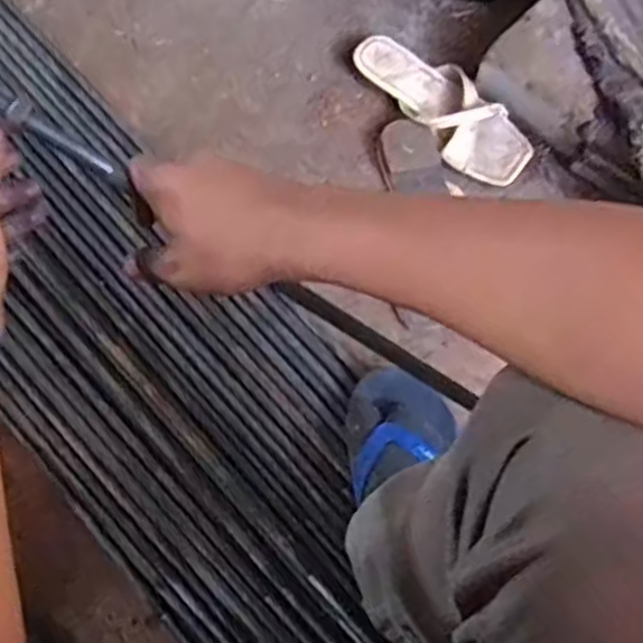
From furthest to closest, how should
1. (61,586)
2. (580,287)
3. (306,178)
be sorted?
(306,178), (61,586), (580,287)

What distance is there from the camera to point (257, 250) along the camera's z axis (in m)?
0.375

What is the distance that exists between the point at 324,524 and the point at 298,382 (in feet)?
0.477

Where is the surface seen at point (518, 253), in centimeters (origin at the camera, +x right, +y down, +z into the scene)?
(7.4, -2.6, 29.1)

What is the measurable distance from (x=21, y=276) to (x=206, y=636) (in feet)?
1.353

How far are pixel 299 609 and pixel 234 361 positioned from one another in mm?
253

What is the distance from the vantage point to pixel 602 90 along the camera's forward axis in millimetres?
850

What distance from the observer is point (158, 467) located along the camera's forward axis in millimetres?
721

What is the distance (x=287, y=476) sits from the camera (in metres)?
0.749

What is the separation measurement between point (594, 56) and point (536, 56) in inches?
2.51

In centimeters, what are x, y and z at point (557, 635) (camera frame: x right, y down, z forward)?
(9.2, 12.3, 30.2)

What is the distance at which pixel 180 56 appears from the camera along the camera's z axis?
3.064ft

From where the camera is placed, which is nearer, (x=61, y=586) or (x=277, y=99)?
(x=61, y=586)

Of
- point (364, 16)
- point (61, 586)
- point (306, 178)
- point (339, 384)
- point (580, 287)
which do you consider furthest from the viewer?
point (364, 16)

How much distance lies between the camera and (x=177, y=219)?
396 mm

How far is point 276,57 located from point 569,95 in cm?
35.3

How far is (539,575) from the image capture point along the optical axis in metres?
0.303

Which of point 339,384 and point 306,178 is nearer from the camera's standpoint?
point 339,384

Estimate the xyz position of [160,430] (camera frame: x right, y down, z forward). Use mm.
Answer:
(-159, 108, 737)

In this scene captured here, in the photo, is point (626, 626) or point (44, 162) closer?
point (626, 626)

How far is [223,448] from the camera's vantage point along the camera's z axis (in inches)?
29.45

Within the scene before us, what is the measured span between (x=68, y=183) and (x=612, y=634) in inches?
29.05

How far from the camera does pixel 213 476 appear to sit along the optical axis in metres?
0.731
